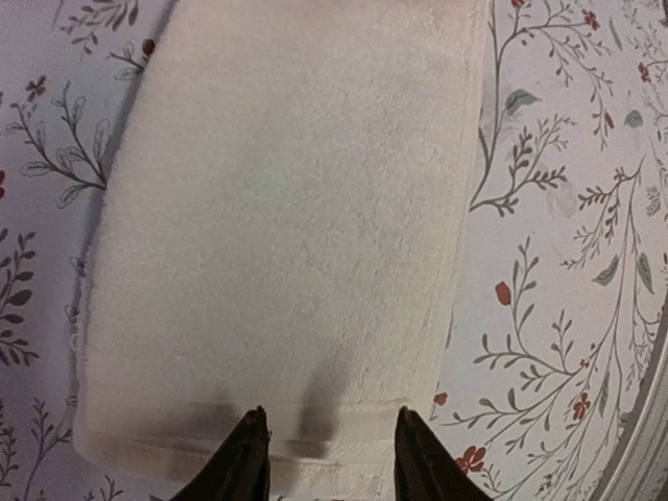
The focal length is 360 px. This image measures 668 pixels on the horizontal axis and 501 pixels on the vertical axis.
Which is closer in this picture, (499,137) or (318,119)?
(318,119)

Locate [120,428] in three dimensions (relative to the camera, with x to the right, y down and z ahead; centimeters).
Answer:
(-8.0, 7.0, 10.8)

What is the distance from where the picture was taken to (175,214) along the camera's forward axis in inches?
4.22

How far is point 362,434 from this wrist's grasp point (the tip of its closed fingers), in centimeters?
3.4

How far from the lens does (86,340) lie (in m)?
0.108

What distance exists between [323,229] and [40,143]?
0.123 metres

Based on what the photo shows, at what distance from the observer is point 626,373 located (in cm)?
16.0

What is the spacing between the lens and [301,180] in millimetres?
115

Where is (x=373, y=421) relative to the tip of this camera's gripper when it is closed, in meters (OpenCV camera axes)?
(0.015, 0.013, 0.027)

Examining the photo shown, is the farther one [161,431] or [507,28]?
[507,28]

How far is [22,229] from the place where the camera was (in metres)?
0.107

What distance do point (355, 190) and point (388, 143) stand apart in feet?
0.069

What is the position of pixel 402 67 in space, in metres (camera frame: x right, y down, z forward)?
(0.027, -0.068, 0.122)

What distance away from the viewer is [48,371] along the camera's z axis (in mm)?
108

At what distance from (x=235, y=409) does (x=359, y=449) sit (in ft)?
0.161

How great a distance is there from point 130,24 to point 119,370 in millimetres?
139

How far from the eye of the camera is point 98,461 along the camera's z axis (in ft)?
0.361

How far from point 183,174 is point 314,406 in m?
0.090

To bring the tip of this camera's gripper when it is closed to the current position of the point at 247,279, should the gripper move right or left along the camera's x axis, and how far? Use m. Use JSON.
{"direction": "left", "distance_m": 0.027}

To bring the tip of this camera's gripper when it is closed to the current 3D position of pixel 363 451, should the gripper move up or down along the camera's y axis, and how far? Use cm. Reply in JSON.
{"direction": "down", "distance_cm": 2.6}

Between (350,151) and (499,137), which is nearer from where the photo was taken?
(350,151)

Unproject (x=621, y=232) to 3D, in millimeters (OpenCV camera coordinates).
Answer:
(167, -8, 158)

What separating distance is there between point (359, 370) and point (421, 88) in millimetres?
106

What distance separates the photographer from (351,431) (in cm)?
11.9

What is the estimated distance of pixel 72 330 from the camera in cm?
11.1
